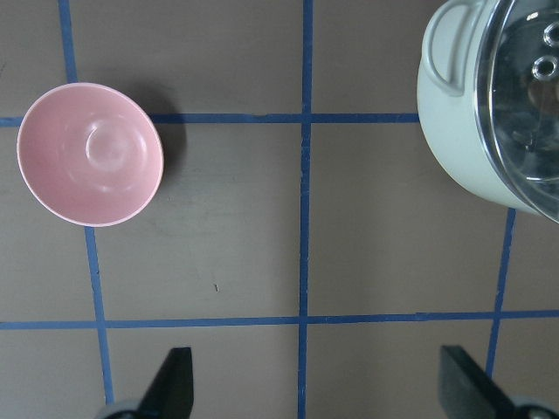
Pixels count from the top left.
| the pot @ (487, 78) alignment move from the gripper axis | 142 millimeters right / 141 millimeters up. |
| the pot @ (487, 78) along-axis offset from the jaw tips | 156 millimeters. |
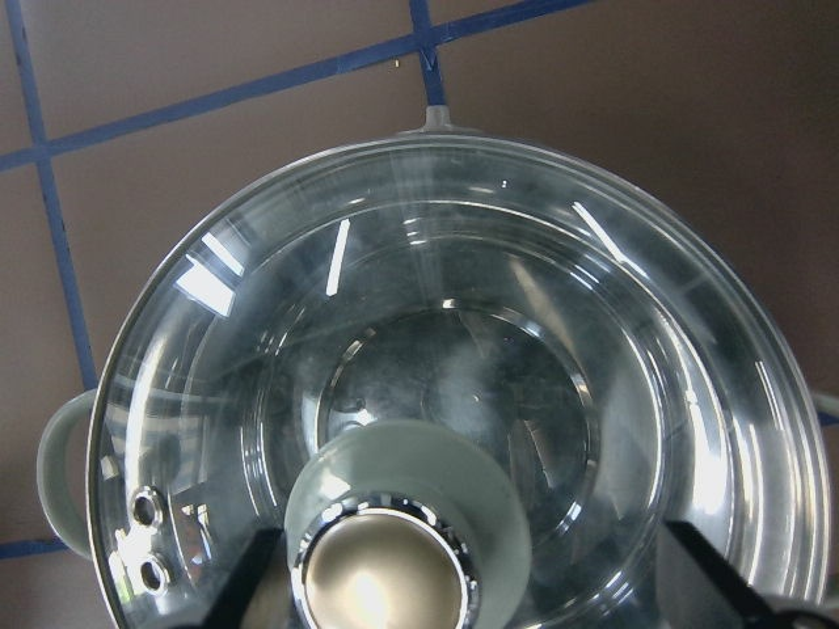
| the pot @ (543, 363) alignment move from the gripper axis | 43 millimeters right / 25 millimeters up. |
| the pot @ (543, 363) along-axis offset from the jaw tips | 123 millimeters. |
